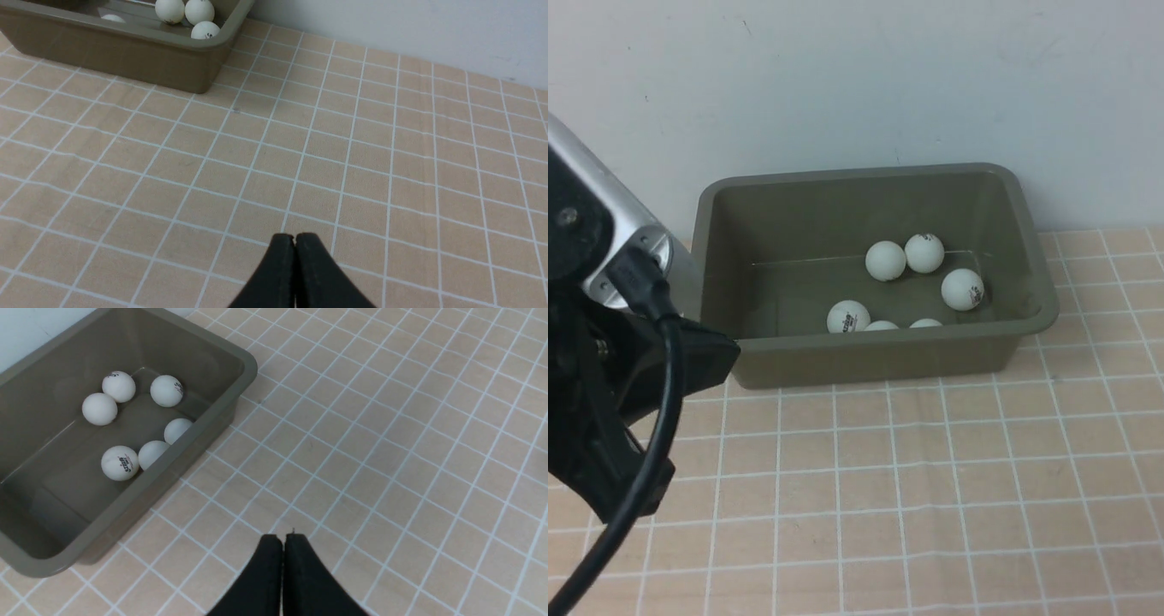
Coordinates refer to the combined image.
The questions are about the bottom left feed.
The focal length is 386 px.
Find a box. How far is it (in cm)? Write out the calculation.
Pixel: (252, 371)
Opposite edges: (25, 357), (164, 494)
Apparent size = sqrt((164 - 25)**2 + (494 - 357)**2) = 195 px
Real size ~ 21.8 cm
Depth = focal length * real size / apparent size = 386 * 21.8 / 195 = 43.2 cm
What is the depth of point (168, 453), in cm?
36.4
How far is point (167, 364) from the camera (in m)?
0.53
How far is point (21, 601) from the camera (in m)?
0.38
